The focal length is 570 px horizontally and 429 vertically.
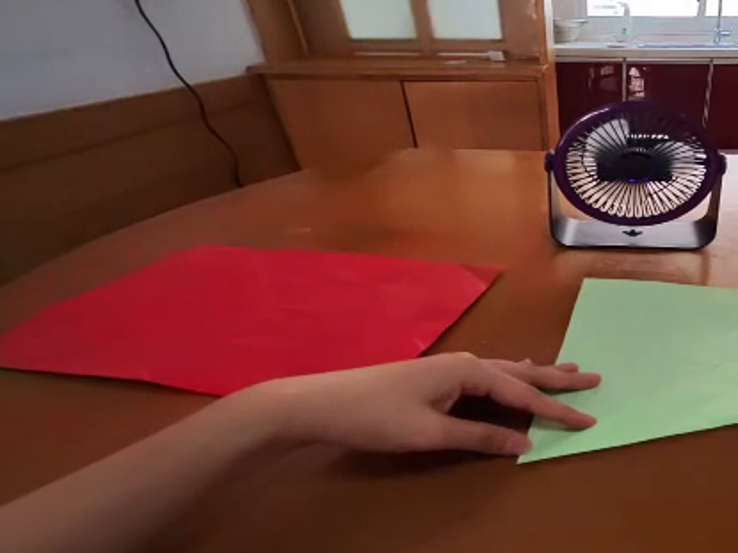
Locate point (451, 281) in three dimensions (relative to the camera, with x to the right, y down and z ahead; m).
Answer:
(0.068, 0.006, 0.496)

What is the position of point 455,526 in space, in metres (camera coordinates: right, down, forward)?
(0.039, 0.153, 0.273)

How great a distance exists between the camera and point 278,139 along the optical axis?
6.823 ft

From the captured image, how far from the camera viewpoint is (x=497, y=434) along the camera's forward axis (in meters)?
0.292

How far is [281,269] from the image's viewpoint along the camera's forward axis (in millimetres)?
577

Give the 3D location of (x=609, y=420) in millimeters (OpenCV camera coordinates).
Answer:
(129, 111, 301)

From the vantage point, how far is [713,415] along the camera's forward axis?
0.281 metres

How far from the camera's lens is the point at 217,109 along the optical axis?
1775 millimetres

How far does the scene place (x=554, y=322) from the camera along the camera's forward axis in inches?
16.04

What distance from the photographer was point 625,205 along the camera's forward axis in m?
0.480

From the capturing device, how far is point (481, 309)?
446 mm

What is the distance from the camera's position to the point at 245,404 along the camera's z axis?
288 mm
